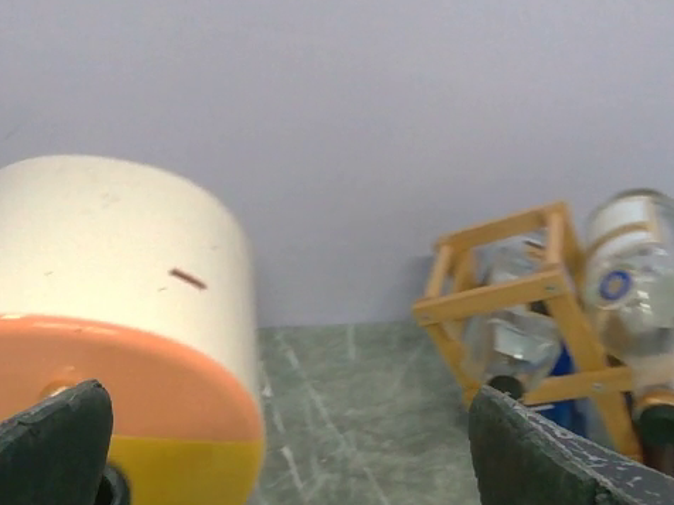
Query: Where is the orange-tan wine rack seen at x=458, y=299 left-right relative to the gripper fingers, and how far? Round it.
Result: Right 12 cm
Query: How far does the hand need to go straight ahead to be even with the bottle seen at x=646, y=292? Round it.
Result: 22 cm
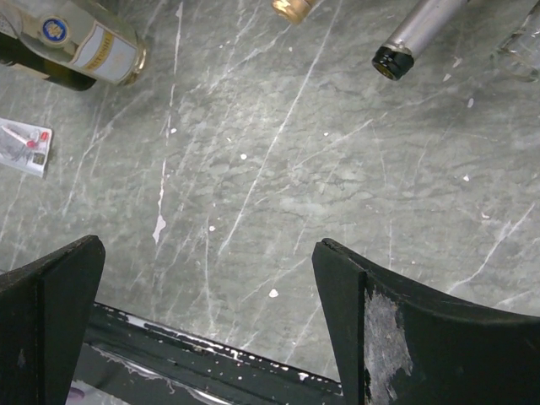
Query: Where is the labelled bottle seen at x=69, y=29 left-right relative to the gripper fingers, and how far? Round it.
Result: Left 17 cm
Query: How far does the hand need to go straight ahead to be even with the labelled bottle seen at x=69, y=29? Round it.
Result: 33 cm
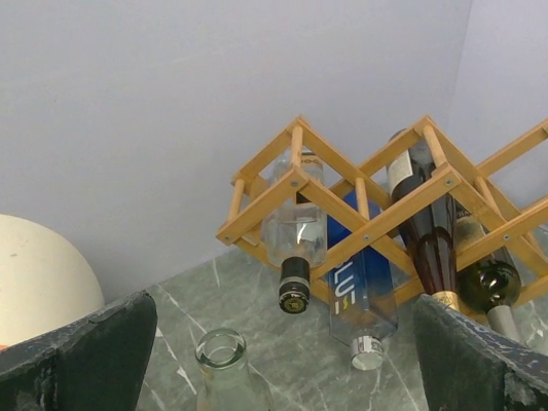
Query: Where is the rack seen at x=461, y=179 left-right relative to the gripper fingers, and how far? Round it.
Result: Right 16 cm
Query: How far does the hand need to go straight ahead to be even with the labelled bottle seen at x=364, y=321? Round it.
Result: 16 cm
